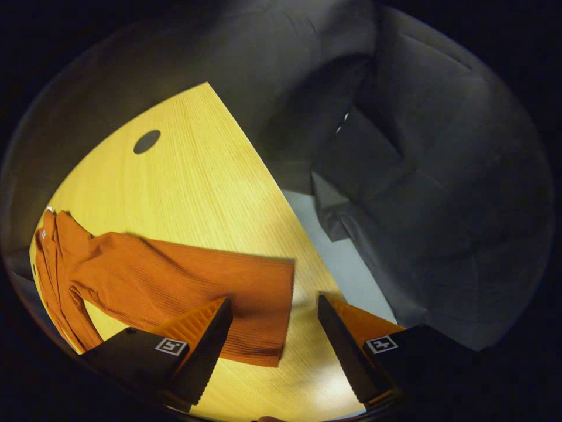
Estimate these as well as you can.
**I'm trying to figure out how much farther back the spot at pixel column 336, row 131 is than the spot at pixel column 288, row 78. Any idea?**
8.8 in.

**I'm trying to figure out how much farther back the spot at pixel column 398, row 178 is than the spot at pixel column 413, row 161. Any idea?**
2.4 in.

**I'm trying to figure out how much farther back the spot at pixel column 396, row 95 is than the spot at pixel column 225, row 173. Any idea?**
3.5 in.

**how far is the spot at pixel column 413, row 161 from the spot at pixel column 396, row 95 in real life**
7.6 in.

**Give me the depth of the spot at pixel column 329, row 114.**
19.6 in.

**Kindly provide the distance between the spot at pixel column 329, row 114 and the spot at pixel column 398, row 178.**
11.6 in.

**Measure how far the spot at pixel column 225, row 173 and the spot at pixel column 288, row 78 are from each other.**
13.9 in.

